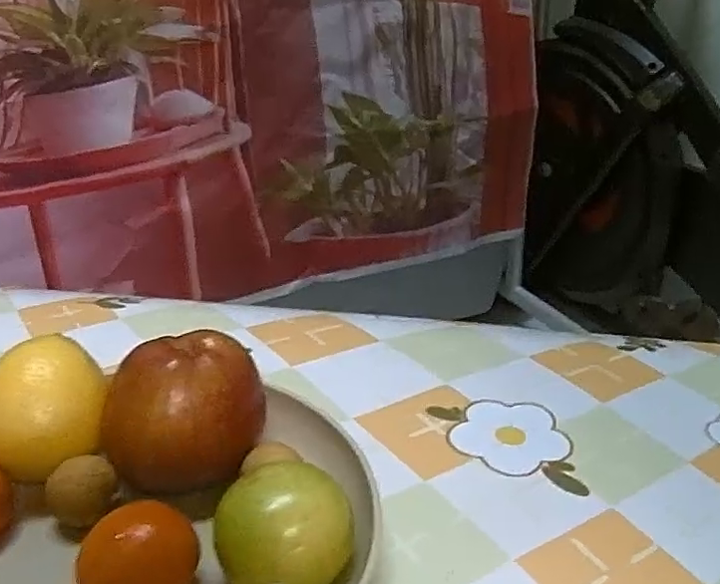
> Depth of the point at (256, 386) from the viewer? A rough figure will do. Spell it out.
Eleven inches.
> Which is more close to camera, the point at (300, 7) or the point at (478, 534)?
The point at (478, 534).
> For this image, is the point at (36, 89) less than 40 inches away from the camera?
Yes.
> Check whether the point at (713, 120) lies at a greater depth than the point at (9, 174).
Yes.
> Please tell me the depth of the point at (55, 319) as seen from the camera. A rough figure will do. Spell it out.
Seventeen inches.
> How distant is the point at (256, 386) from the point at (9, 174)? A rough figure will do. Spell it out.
Twenty-seven inches.
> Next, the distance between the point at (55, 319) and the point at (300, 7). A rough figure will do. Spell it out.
Twenty-six inches.
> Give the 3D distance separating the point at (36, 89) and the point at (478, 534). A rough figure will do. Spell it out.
Thirty inches.
